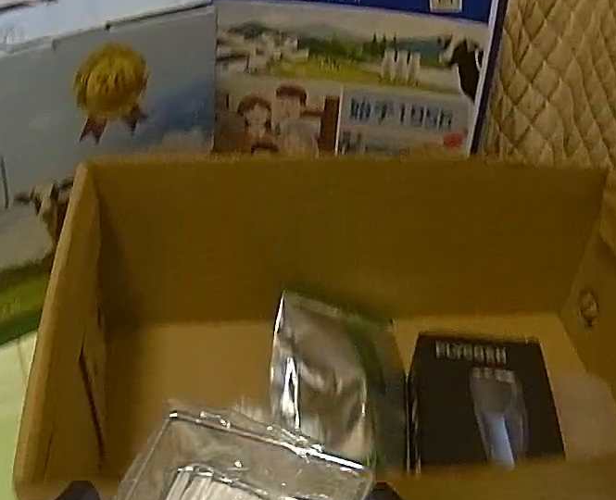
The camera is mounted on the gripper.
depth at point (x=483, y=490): 235 millimetres
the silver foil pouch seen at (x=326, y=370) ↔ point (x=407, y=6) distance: 243 millimetres
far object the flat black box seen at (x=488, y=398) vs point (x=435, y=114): Point (x=435, y=114)
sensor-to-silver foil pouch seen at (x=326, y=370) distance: 379 millimetres
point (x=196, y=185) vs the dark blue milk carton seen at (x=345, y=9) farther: The dark blue milk carton seen at (x=345, y=9)
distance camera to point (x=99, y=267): 407 millimetres
